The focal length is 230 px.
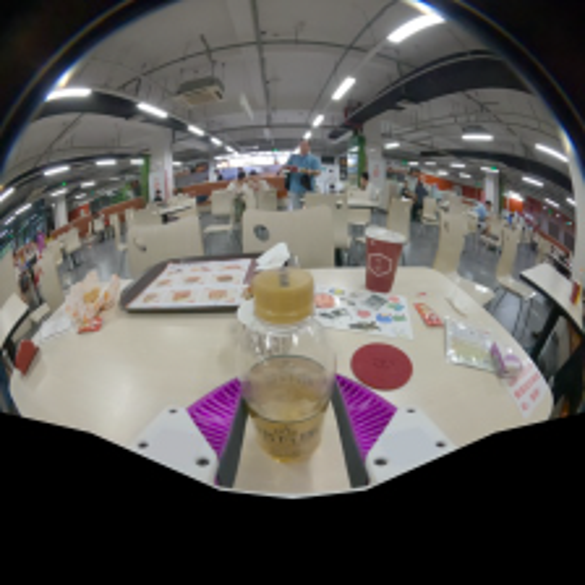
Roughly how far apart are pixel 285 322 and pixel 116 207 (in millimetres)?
7550

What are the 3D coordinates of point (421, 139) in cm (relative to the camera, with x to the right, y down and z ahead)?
(409.4, -485.2, 515.2)

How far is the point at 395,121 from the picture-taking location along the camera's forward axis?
4.52 m

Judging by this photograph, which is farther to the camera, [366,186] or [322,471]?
[366,186]

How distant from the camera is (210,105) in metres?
3.94

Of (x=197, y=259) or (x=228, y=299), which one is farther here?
(x=197, y=259)

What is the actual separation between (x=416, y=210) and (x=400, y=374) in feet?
20.14

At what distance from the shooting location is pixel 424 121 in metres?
3.96

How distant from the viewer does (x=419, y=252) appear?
3276 millimetres

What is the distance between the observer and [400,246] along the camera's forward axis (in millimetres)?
420

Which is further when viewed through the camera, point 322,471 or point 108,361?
point 108,361

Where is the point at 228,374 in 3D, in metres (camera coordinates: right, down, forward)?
(-0.086, 0.110, 0.277)

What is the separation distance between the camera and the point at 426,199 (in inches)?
140.62

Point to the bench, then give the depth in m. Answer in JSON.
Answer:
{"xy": [158, 366], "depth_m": 0.278}

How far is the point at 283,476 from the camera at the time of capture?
157mm

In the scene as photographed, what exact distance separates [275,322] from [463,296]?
558mm

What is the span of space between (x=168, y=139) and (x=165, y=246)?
6.99 m

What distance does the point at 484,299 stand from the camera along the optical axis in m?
1.02
